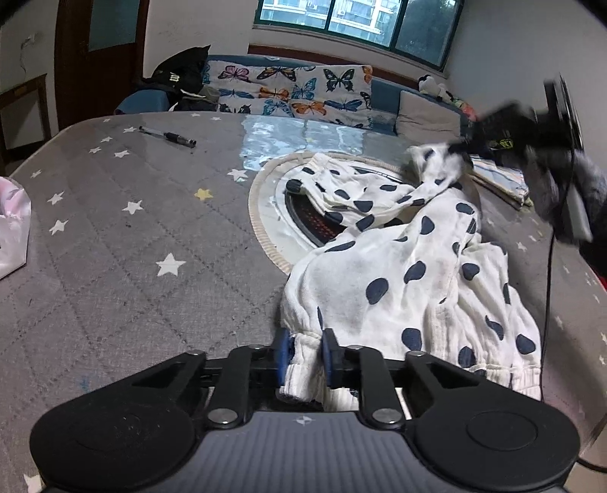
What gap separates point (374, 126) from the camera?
184.9 cm

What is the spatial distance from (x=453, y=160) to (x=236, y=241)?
0.953ft

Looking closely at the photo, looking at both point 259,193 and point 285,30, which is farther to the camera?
point 285,30

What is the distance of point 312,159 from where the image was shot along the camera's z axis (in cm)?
38.5

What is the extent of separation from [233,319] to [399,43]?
3.226 meters

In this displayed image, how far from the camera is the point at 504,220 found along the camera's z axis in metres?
0.411

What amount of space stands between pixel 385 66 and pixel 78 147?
2.753 metres

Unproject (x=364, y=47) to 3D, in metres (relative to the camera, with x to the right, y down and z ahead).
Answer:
(0.563, -2.044, 2.005)

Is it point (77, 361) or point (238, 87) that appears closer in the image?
point (77, 361)

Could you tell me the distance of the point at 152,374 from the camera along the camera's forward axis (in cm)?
7.6

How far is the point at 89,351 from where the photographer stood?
13.7cm

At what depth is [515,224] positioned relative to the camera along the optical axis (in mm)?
412

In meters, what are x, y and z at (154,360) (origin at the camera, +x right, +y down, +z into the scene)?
(-0.092, 0.058, 0.147)

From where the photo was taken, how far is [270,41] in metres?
1.847

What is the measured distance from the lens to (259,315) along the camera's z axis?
0.615 feet

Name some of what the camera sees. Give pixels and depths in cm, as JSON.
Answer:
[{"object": "spotted garment", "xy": [398, 273], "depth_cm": 19.4}]

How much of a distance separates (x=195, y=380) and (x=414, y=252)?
0.188m

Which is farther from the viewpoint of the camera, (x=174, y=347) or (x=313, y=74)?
(x=313, y=74)
